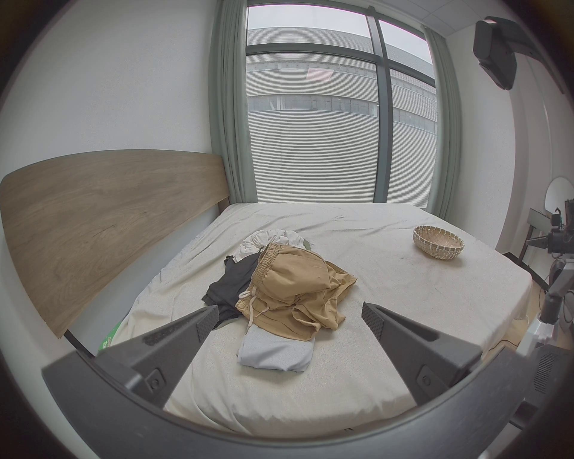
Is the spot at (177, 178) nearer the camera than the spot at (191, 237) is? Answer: Yes
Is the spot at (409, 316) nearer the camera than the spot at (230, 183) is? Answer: Yes
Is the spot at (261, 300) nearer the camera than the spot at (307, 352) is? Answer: No
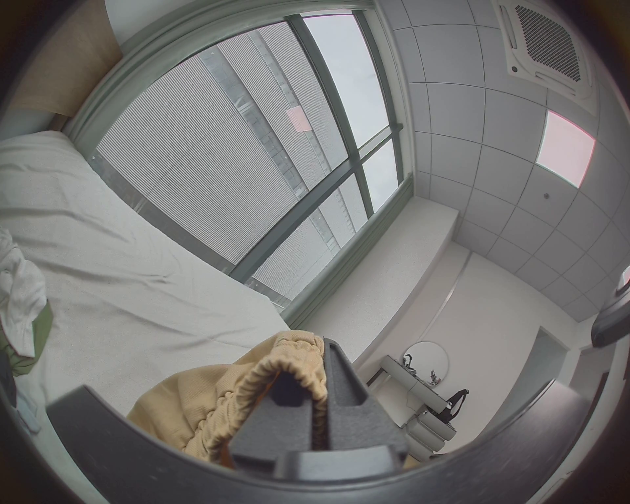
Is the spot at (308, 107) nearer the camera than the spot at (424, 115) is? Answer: Yes
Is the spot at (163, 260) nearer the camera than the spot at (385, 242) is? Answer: Yes
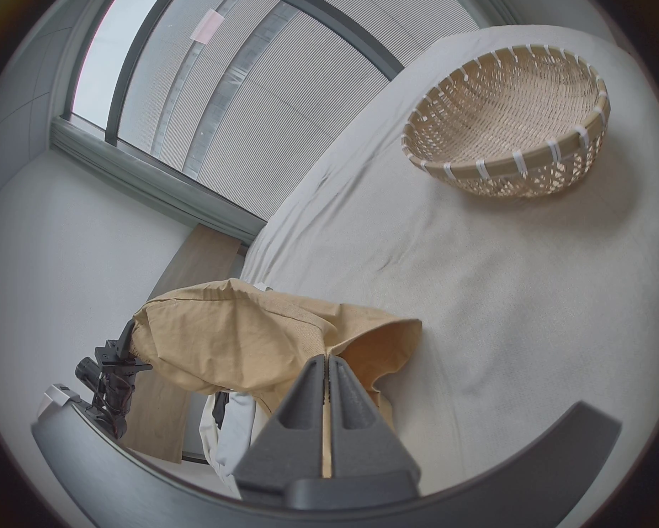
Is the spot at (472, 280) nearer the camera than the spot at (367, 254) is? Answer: Yes
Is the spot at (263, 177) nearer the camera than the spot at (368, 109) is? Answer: No
